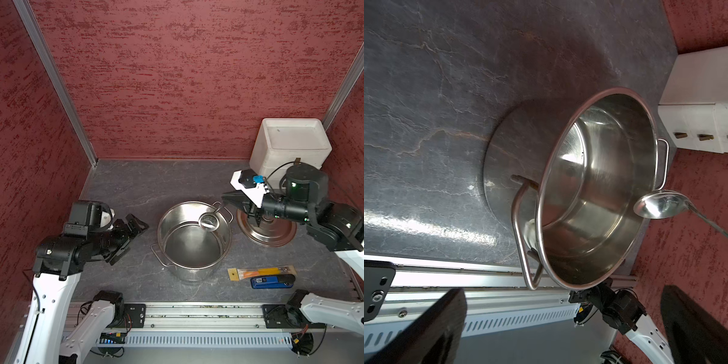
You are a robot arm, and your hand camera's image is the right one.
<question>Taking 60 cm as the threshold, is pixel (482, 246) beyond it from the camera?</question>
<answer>no</answer>
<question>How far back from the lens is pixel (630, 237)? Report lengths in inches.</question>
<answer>14.1 in</answer>
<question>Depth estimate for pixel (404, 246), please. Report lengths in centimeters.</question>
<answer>29.7 cm</answer>
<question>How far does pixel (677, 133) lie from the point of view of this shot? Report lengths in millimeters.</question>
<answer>678 mm</answer>
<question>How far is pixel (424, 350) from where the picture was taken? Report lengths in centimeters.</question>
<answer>7.3 cm</answer>
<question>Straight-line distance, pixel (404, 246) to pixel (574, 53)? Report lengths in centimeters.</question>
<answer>40.9 cm</answer>
